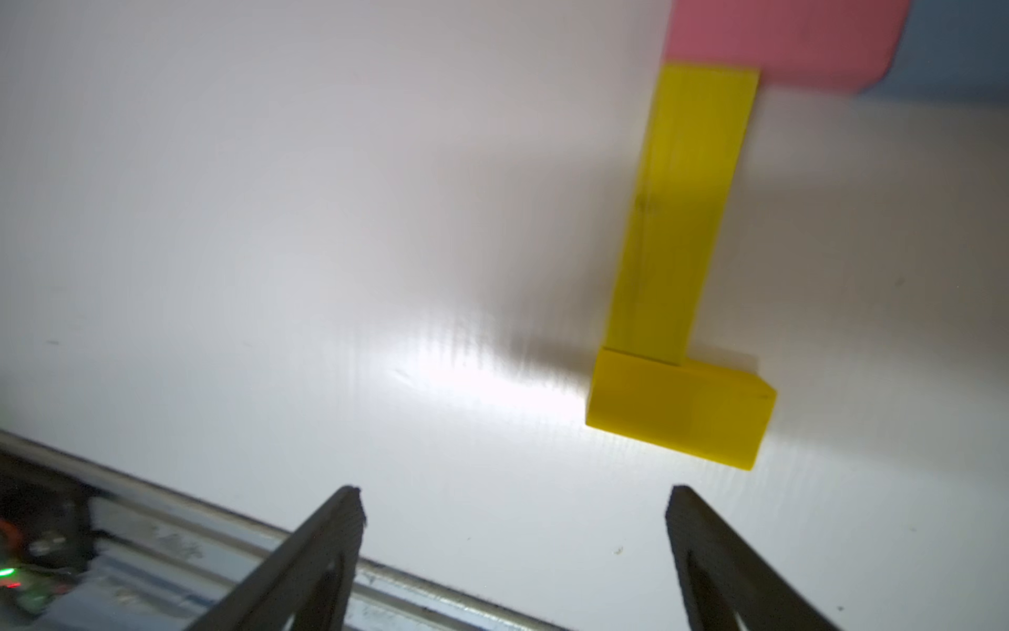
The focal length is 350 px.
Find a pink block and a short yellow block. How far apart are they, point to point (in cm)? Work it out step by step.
Pink block: at (825, 44), depth ≈ 10.0 cm
Short yellow block: at (699, 408), depth ≈ 12.3 cm
Offset in the image plane ≈ 10.5 cm
Depth offset = 12.3 - 10.0 = 2.3 cm
Straight-line distance = √(offset in the image plane² + depth offset²) = √(10.5² + 2.3²) = 10.7 cm
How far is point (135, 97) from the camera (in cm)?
15.7
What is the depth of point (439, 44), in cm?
13.0
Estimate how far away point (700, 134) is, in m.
0.11
